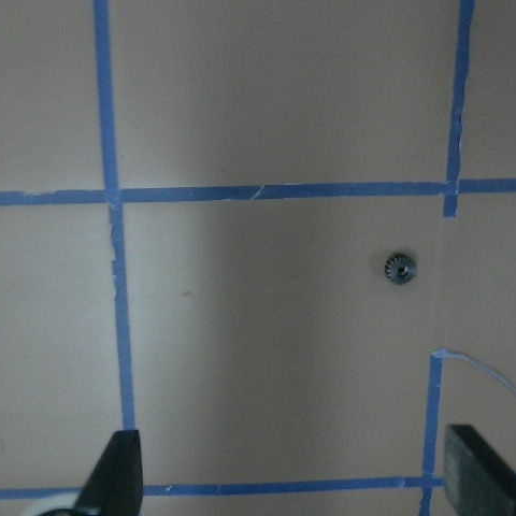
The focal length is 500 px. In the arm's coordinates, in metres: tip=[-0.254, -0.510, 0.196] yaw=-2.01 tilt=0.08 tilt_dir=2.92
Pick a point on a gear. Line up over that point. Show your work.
Gear: pixel (401, 268)
Where the gripper would land: (263, 283)
Offset right in the picture ~ 0.100 m
Offset up in the picture ~ 0.010 m
Picture right, in the arm's axes = (cos(yaw), sin(yaw)) = (cos(-2.01), sin(-2.01)) = (-0.425, -0.905)
Picture up, in the arm's axes = (-sin(yaw), cos(yaw)) = (0.905, -0.425)
Move = offset right * picture right + offset up * picture up = 0.100 * (-0.425, -0.905) + 0.010 * (0.905, -0.425) = (-0.033, -0.095) m
Goal = tip + move = (-0.254, -0.510) + (-0.033, -0.095) = (-0.287, -0.605) m
Distance to move = sqrt((-0.033)**2 + (-0.095)**2) = 0.101 m
Lined up already (within 0.02 m)? 0.101 >= 0.02, so no
